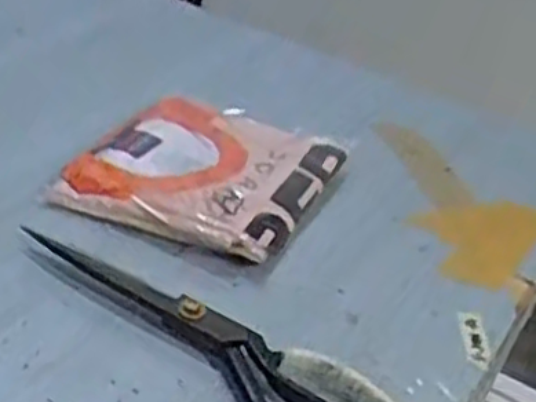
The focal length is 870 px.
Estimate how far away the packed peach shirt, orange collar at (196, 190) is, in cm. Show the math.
Endpoints: (46, 200), (347, 156)
True span ≈ 26.3 cm
Span in pixels = sqrt((347 - 46)^2 + (200 - 156)^2) = 304 px
Distance = focal length * true span / span in pixels = 870 * 26.3 / 304 = 75.3 cm
